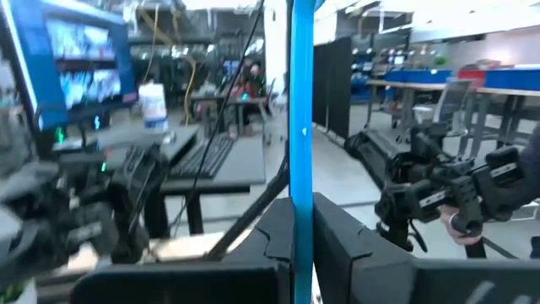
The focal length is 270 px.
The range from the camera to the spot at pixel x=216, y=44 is 4.15 meters.
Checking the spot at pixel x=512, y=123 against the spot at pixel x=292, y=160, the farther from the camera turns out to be the spot at pixel x=512, y=123.
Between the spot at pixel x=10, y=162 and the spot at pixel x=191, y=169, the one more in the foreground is the spot at pixel x=191, y=169.
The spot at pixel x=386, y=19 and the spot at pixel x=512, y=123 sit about 2.76 meters from each other.
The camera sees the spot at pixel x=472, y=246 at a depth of 0.49 meters.
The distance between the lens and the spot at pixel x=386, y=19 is 4.70 meters.
